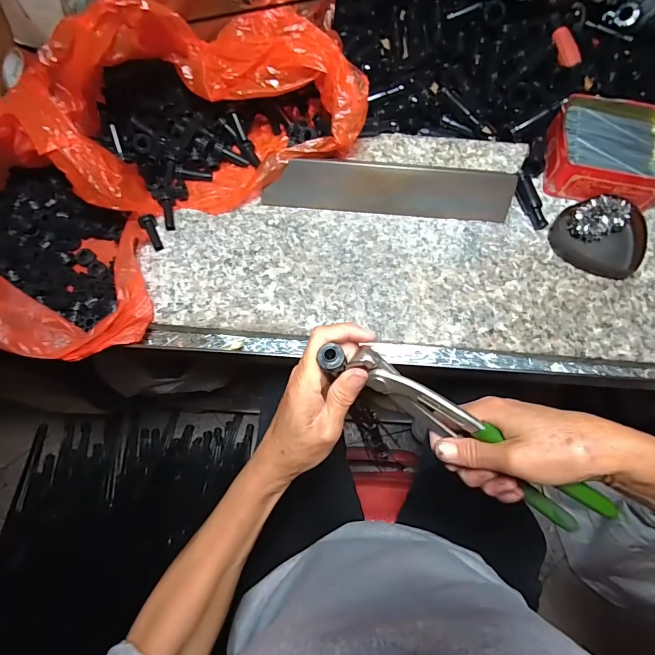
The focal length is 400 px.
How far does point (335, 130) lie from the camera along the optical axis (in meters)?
0.410

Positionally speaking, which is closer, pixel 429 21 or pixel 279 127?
pixel 279 127

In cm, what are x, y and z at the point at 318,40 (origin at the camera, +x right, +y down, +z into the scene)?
(-0.9, -28.2, 38.7)

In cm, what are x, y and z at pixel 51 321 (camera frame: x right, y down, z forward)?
(-26.5, -0.6, 38.2)

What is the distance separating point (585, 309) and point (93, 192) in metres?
0.501

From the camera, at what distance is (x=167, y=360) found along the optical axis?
26.34 inches

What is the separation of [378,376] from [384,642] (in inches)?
6.10

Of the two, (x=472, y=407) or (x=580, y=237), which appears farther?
(x=580, y=237)

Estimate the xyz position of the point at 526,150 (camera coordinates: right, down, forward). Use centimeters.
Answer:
(23.5, -20.9, 46.4)

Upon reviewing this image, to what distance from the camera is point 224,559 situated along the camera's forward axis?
300 millimetres

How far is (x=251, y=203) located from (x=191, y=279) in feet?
0.354

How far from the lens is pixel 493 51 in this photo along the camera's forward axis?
468mm

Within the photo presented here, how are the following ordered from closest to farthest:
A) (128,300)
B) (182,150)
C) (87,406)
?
1. (128,300)
2. (182,150)
3. (87,406)

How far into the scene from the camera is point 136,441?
1.077m

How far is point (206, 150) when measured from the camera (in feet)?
1.405

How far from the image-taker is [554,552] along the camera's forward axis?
1018 millimetres

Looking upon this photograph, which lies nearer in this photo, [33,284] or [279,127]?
[33,284]

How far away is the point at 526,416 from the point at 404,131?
373 mm

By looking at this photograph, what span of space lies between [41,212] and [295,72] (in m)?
0.306

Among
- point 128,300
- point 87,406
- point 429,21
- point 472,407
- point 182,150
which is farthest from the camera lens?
point 87,406

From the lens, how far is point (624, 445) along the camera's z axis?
0.760ft

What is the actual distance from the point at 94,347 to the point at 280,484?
222 mm

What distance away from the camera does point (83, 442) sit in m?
1.071
